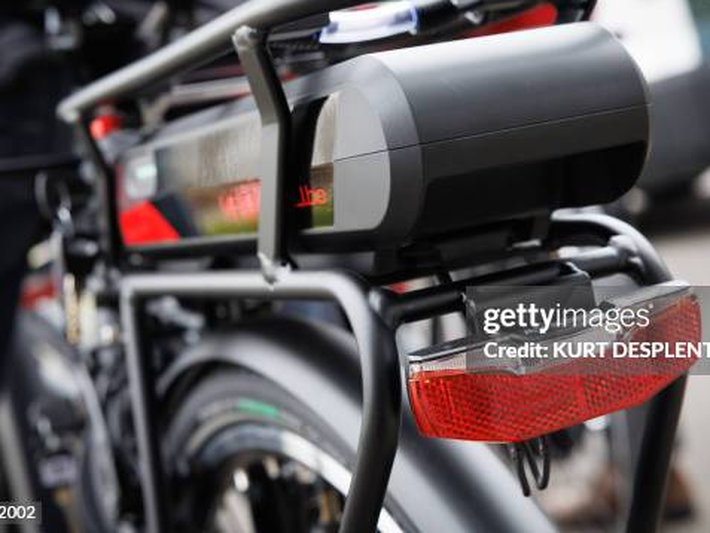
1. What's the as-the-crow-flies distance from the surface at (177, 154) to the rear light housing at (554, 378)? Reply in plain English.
The actual distance between the surface at (177, 154) and the rear light housing at (554, 378) is close to 9.1 inches.
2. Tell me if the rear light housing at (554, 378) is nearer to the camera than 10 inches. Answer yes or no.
No.
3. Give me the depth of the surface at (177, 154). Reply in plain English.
From where the picture was taken, the surface at (177, 154) is about 27.5 inches away.
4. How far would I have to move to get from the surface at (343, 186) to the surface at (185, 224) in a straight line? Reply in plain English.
Straight-line distance, the surface at (343, 186) to the surface at (185, 224): 6.0 inches.
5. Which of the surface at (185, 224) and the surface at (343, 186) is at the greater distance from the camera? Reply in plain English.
From the camera's viewpoint, the farther of the surface at (185, 224) and the surface at (343, 186) is the surface at (185, 224).
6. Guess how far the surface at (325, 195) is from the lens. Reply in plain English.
Relative to the camera, the surface at (325, 195) sits at a depth of 23.3 inches.
